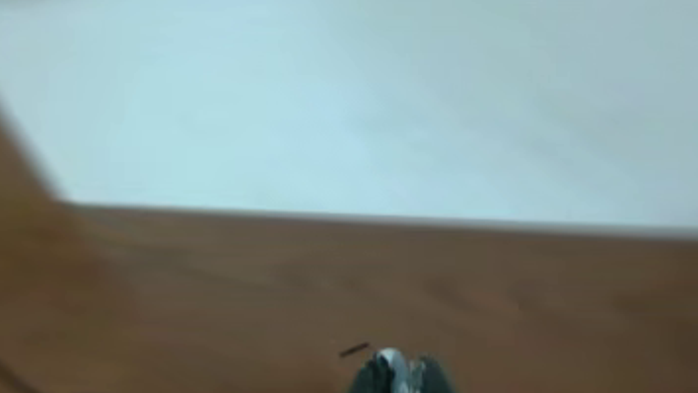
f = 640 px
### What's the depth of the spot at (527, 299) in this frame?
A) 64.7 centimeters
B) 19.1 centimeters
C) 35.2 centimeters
A

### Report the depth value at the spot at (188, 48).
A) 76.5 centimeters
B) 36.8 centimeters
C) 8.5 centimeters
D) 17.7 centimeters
A

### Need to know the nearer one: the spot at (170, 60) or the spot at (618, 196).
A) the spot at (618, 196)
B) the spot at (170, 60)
A

